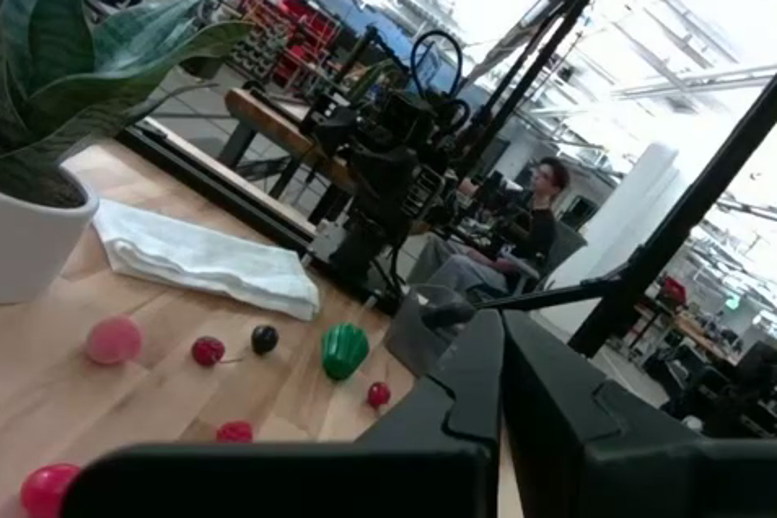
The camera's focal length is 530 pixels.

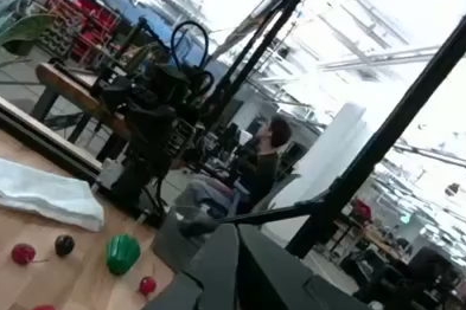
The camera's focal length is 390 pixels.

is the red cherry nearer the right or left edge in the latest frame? left
